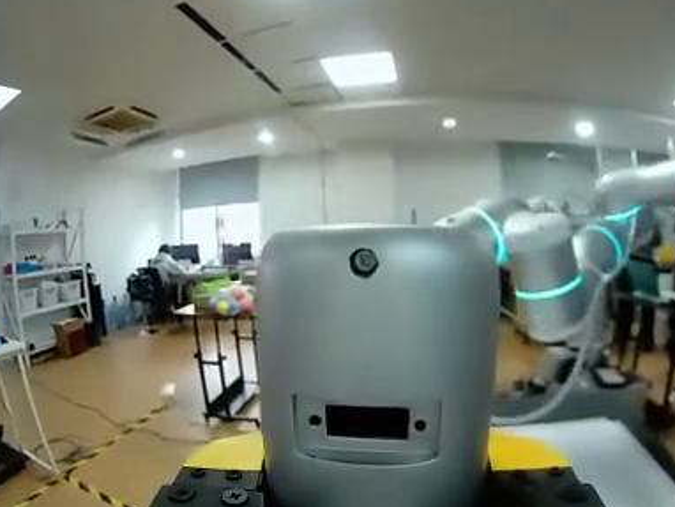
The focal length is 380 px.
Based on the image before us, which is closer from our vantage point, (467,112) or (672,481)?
(672,481)

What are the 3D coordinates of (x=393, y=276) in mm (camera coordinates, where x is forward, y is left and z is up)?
(67, -10, -4)

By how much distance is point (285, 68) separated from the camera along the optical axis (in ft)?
9.804

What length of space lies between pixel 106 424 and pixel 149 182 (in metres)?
4.074

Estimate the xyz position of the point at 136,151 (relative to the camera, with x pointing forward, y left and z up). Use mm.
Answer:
(4443, 2752, 1404)

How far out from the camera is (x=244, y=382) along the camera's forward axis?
8.923ft

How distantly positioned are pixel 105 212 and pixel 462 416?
5519 millimetres

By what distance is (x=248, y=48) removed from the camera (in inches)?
99.98

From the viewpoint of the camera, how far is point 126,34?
1940 mm

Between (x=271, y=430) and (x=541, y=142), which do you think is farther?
(x=541, y=142)

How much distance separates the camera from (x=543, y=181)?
4.328m

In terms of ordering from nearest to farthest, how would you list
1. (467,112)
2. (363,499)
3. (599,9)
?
(363,499) < (599,9) < (467,112)

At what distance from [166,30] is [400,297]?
278.6 cm

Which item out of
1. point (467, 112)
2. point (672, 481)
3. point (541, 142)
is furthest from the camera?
point (541, 142)

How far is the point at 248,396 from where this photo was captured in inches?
98.93

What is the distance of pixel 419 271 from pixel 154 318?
17.634 feet

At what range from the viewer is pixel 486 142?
15.056 feet

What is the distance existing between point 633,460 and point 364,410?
61.7cm

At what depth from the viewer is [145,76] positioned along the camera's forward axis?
8.745 feet

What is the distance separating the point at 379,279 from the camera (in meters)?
0.067

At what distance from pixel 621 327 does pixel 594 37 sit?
245.8 centimetres

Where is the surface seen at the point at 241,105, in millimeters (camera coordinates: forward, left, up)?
(3792, 1083, 1622)

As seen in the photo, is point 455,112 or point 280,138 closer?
point 455,112
